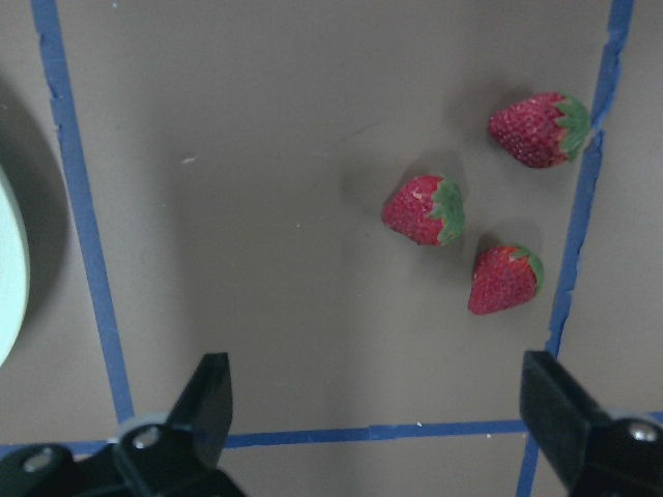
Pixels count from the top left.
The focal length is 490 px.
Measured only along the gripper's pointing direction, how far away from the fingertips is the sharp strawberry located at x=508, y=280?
about 64 mm
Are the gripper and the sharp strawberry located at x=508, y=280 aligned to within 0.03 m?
nope
